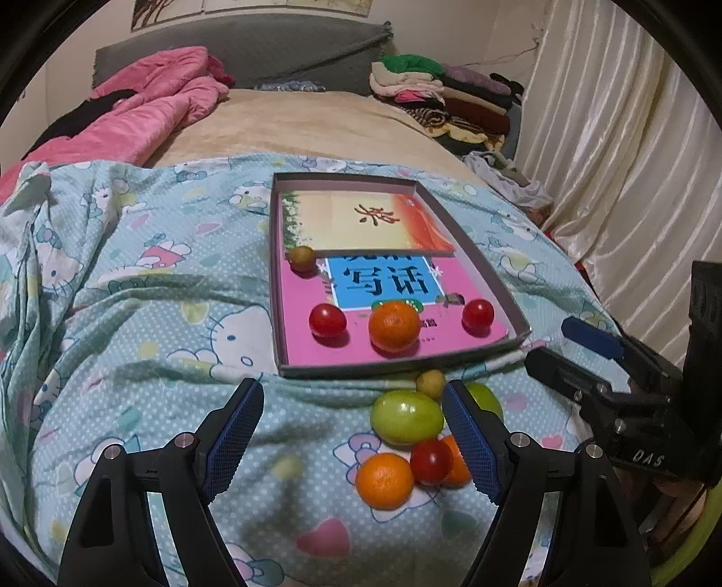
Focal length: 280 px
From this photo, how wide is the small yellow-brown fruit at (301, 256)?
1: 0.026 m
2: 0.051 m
1: 0.026 m
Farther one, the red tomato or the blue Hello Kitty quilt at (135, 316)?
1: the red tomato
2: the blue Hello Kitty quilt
2: the blue Hello Kitty quilt
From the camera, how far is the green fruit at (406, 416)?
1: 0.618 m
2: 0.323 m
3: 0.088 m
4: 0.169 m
4: 0.169 m
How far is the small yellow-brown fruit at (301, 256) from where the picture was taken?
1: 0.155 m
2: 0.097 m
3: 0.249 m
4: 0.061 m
3: 0.249 m
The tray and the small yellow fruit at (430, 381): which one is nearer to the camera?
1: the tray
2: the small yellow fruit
2: the small yellow fruit
